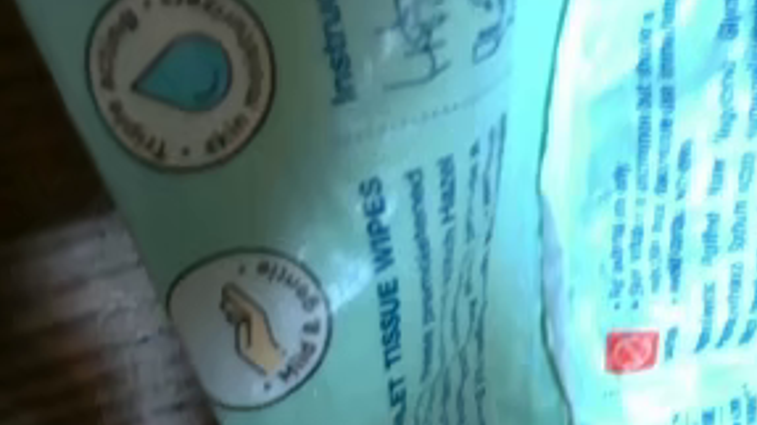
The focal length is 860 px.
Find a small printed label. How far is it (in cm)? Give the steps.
Position in the image: (180, 48)
Opposite edges: (88, 73), (272, 73)
Size in pixels = 272 - 88 = 184 px
Actual size: about 1.3 cm
Distance from the camera = focal length * actual size / size in pixels = 860 * 1.3 / 184 = 6.1 cm
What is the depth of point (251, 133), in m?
0.062
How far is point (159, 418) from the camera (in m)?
0.103
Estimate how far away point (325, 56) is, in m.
0.060
